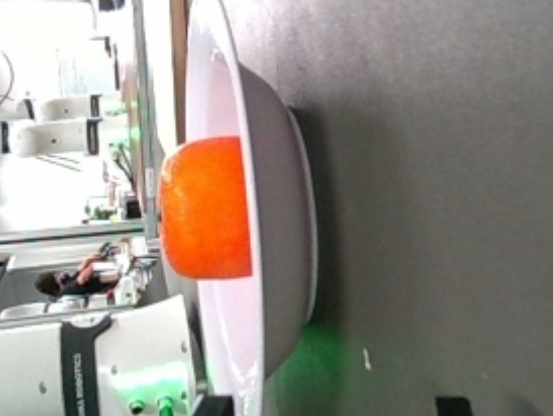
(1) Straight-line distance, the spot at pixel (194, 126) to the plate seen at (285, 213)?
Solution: Best guess: 156 millimetres.
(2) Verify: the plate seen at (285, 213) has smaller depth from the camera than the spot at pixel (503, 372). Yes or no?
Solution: no
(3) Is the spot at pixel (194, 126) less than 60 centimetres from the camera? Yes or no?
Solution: yes
